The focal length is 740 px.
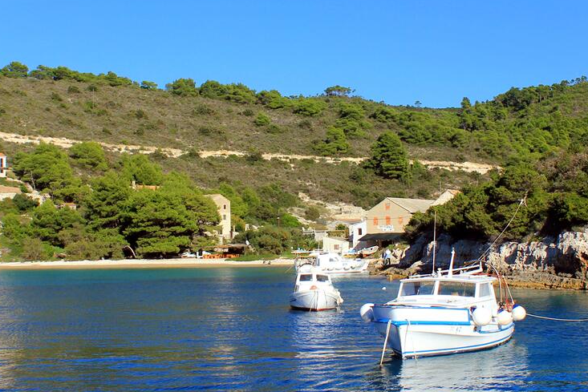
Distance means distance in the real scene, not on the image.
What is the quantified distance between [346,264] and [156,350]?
146ft

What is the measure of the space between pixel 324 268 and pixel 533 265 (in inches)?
785

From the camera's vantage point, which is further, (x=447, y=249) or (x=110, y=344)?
(x=447, y=249)

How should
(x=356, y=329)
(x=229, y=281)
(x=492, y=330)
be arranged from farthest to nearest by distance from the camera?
(x=229, y=281), (x=356, y=329), (x=492, y=330)

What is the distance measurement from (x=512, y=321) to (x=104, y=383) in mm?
14448

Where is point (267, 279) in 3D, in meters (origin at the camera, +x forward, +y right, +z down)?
(59.99, -2.19, 6.79)

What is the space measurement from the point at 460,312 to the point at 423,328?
150cm

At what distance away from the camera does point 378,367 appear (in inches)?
829

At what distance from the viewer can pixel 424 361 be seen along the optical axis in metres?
22.0

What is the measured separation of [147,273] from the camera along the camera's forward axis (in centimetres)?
6679

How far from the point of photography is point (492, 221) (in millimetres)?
53739

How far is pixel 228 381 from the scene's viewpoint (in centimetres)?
1909

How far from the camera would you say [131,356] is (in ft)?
74.9

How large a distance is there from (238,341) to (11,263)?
190ft

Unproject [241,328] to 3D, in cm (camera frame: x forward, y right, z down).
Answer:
(2977, -212, 535)

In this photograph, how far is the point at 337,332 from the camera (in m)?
28.8

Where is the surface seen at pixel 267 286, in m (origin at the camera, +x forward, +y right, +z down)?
(52.24, -1.91, 6.43)

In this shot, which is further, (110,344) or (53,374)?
(110,344)

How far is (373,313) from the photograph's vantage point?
24.6 meters

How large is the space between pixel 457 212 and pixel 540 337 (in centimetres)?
3204

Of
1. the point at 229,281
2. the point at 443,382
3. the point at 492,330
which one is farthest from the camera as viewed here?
the point at 229,281

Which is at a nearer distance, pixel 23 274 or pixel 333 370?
pixel 333 370

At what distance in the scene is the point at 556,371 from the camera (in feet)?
68.7
